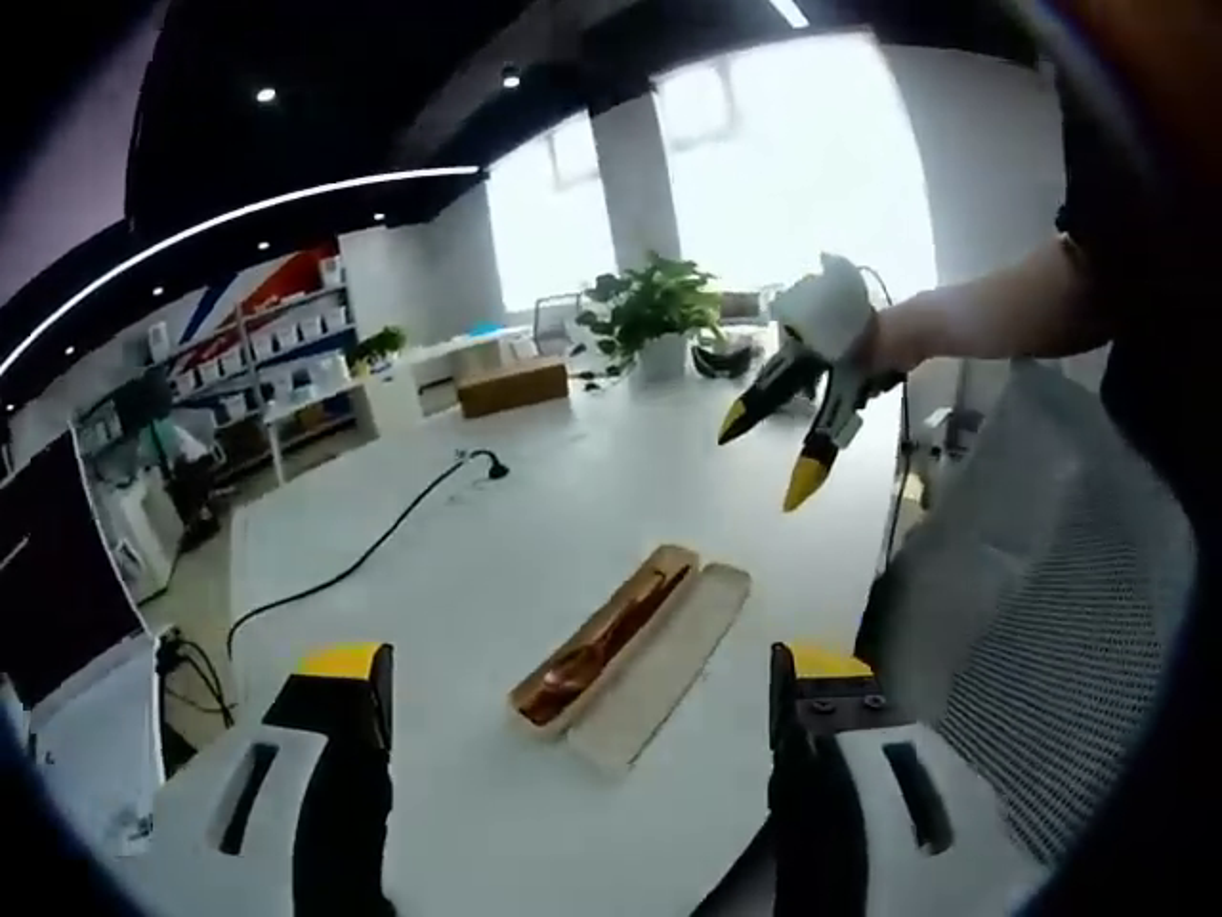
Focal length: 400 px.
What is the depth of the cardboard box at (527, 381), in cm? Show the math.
Actual size ≈ 30.1 cm
Edges: (458, 398), (566, 373)
Size in the image = √((566 - 458)² + (398 - 373)²) = 111 px
Depth = focal length · actual size / size in the image = 400 · 30.1 / 111 = 108.5 cm
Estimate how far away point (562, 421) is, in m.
0.92
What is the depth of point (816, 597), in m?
0.34
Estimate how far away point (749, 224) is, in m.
2.17
